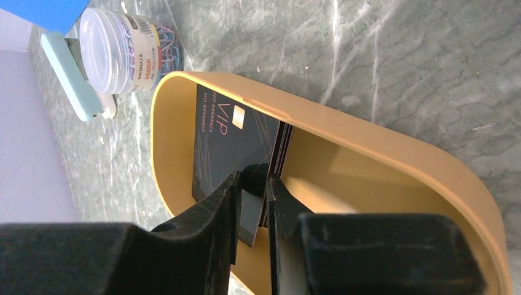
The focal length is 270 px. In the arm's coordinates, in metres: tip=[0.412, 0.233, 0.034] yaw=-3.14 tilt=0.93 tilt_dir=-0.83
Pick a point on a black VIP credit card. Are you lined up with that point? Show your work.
Black VIP credit card: pixel (241, 136)
Where the gripper would land if lowered vertically: (255, 179)
Offset right in the picture ≈ -0.006 m
Offset up in the picture ≈ 0.024 m
Picture right, in the arm's axes = (cos(yaw), sin(yaw)) = (cos(-3.14), sin(-3.14)) = (-1.000, -0.002)
Picture up, in the arm's axes = (-sin(yaw), cos(yaw)) = (0.002, -1.000)
Move = offset right · picture right + offset up · picture up = -0.006 · (-1.000, -0.002) + 0.024 · (0.002, -1.000) = (0.006, -0.024) m
Target = tip + move = (0.412, 0.233) + (0.006, -0.024) = (0.418, 0.209) m
Distance to move = √(0.006² + (-0.024)²) = 0.025 m
Lined up (within 0.02 m)? 0.025 ≥ 0.02, so no
